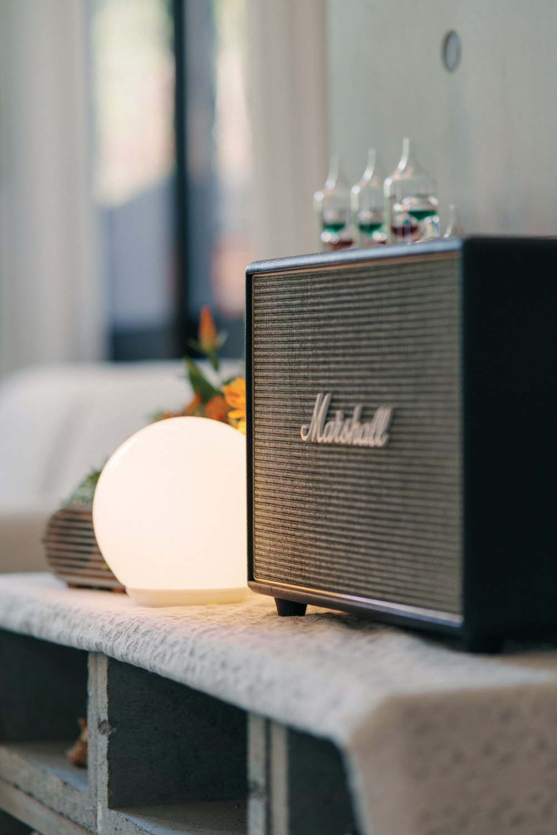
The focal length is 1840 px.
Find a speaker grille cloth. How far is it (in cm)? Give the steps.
Position in the image: (356, 484)
Endpoints: (353, 266), (366, 597)
Size in the image = √((366 - 353)² + (597 - 266)²) = 331 px
True size ≈ 26.8 cm
Depth = focal length · true size / size in the image = 1840 · 26.8 / 331 = 149.0 cm
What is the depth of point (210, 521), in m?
1.670
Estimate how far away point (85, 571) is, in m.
1.864
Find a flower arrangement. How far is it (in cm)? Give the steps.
Position in the image: (209, 391)
Endpoints: (202, 309), (217, 419)
Size in the image = √((217 - 202)² + (419 - 309)²) = 111 px
True size ≈ 11.5 cm
Depth = focal length · true size / size in the image = 1840 · 11.5 / 111 = 190.6 cm
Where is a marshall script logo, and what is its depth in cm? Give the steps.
Position in the image: (346, 426)
Endpoints: (304, 423), (387, 429)
Size in the image = √((387 - 304)² + (429 - 423)²) = 83 px
True size ≈ 6.8 cm
Depth = focal length · true size / size in the image = 1840 · 6.8 / 83 = 150.7 cm
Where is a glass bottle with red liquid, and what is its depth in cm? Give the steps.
Position in the image: (410, 200)
Endpoints: (406, 136), (411, 242)
Size in the image = √((411 - 406)² + (242 - 136)²) = 106 px
True size ≈ 10.6 cm
Depth = focal length · true size / size in the image = 1840 · 10.6 / 106 = 184.0 cm
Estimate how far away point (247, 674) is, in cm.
141.1
